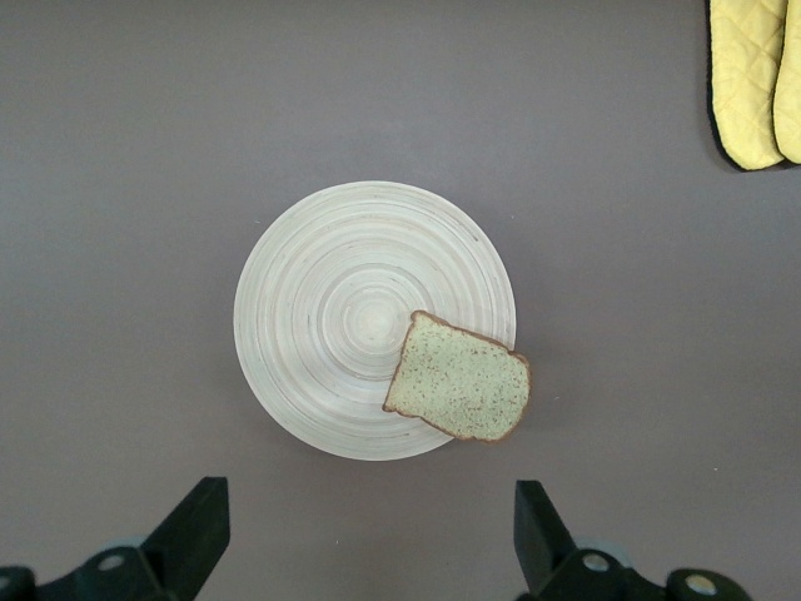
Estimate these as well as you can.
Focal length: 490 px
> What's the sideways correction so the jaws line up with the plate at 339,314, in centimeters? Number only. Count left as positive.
6.2
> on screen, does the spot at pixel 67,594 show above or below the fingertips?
below
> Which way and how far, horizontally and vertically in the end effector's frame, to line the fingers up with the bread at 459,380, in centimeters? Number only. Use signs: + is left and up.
-6.8, -4.5
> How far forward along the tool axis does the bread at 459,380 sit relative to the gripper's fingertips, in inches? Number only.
13.4
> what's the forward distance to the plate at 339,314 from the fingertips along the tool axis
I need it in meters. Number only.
0.380
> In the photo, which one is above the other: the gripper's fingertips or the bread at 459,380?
the bread at 459,380
